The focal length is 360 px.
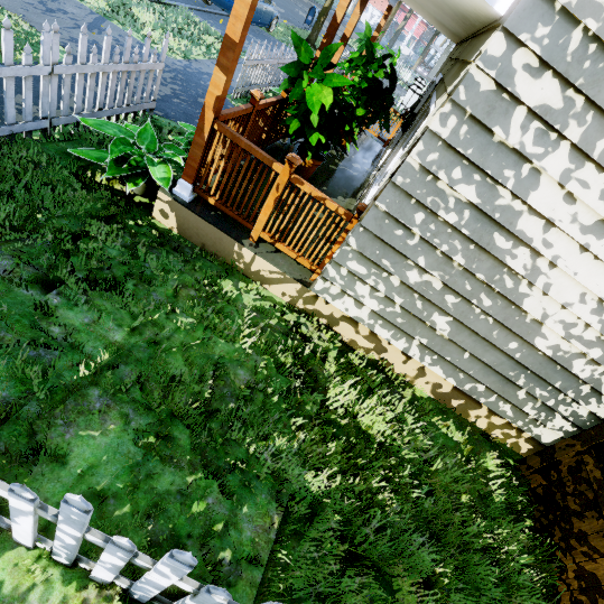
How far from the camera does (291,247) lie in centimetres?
415

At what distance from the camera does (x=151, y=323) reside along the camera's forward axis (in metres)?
3.32

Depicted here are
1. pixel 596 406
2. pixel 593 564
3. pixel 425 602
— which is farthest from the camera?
pixel 596 406

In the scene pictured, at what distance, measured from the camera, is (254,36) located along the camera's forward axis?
14.0m

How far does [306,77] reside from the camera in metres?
4.62

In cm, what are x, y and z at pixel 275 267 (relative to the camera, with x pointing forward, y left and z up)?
(416, 30, 39)

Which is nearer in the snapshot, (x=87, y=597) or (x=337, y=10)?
(x=87, y=597)

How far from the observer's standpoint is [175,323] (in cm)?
344

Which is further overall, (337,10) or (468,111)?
(337,10)

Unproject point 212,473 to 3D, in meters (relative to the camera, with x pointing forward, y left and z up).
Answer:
(2.59, 0.65, -1.25)

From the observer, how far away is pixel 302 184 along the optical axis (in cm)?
370

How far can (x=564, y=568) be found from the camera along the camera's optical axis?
10.9 feet

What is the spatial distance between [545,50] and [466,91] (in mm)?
522

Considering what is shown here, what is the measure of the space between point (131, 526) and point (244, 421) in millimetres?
1091

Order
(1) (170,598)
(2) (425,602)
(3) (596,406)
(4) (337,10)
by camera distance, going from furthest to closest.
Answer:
(4) (337,10), (3) (596,406), (2) (425,602), (1) (170,598)

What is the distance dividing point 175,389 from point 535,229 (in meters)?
3.34

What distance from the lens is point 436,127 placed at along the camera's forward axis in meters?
2.92

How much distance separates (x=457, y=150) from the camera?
2973 mm

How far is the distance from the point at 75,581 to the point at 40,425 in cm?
91

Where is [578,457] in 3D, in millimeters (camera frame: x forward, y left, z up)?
(3844, -3149, -1774)

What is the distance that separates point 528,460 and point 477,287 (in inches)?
99.6

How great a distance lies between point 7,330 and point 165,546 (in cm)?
191

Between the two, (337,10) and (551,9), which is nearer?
(551,9)
